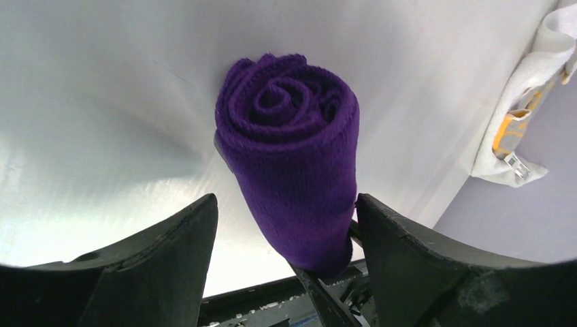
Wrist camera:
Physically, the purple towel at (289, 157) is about 11 cm in length.
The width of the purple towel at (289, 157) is 5 cm.
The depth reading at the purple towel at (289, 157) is 10 cm.
